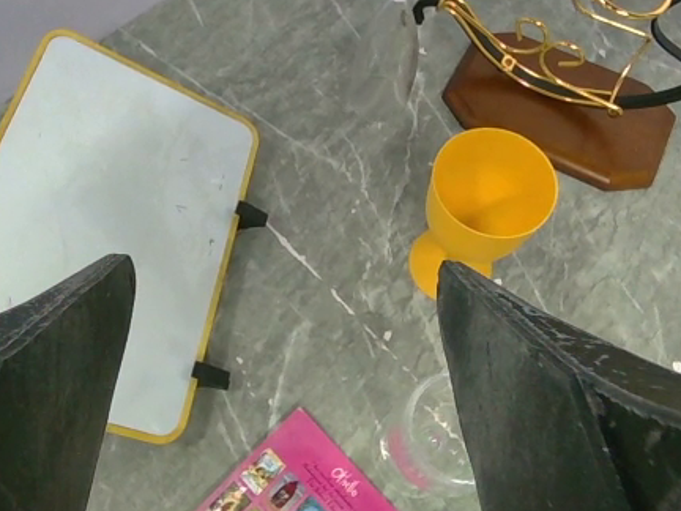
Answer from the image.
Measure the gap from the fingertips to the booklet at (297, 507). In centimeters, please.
38.8
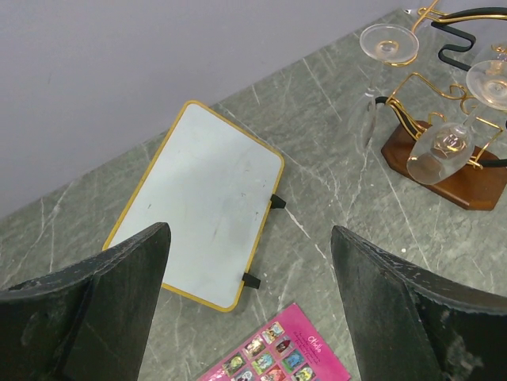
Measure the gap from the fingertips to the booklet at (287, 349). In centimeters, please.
38.3
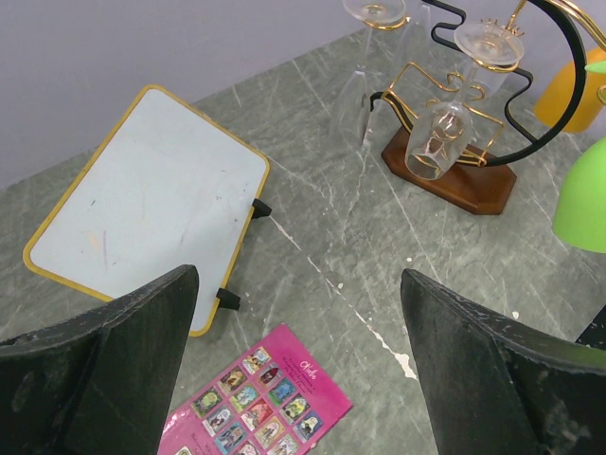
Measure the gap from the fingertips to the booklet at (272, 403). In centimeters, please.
33.5
